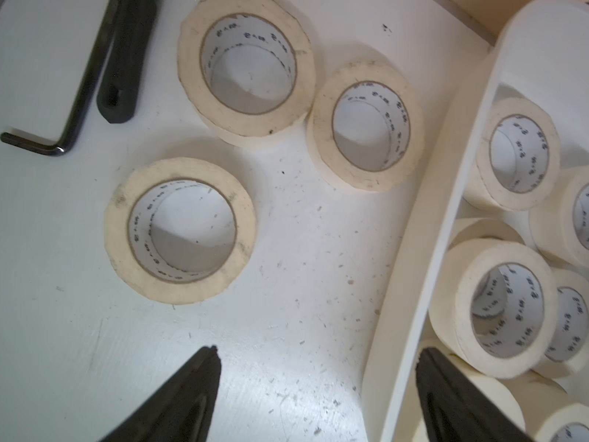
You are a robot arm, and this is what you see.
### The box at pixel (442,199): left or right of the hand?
right

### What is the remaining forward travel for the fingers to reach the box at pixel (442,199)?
12.3 centimetres

